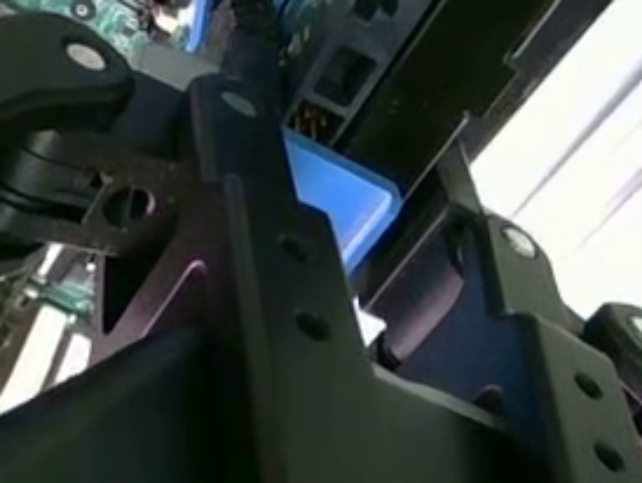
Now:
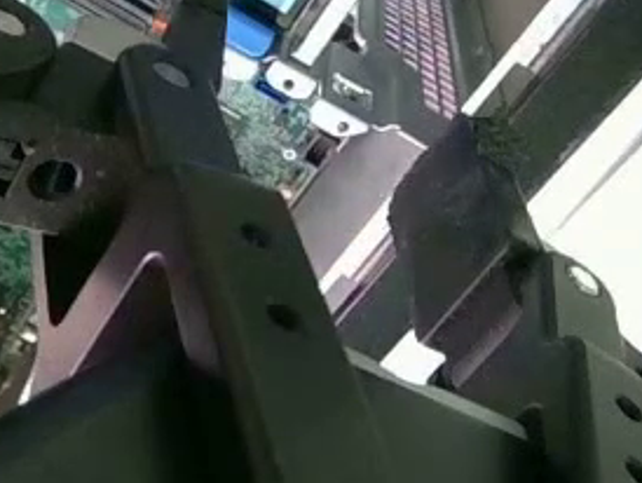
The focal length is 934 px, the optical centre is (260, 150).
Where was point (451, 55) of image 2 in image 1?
hidden
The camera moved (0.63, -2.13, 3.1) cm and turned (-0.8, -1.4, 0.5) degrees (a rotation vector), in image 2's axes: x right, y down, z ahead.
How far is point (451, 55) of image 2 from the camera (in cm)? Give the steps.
In image 1: hidden, so can't triangulate
Depth ≈ 31.0 cm
